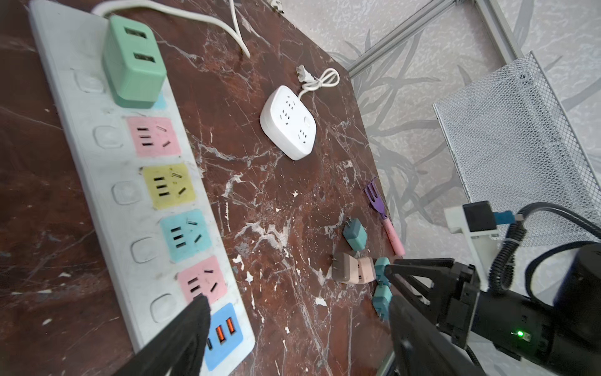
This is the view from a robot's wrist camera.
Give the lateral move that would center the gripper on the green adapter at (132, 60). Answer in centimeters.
11.1 to the left
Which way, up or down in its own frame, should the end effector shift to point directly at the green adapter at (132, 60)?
up
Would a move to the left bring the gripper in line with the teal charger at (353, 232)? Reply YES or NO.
NO
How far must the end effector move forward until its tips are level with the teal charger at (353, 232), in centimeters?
25.9
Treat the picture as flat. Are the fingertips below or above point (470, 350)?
above
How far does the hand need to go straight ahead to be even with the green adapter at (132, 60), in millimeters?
104
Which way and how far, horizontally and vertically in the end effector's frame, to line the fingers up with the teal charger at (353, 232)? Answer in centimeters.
10.7 to the right; 16.4 down
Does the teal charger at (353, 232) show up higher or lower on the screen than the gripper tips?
higher
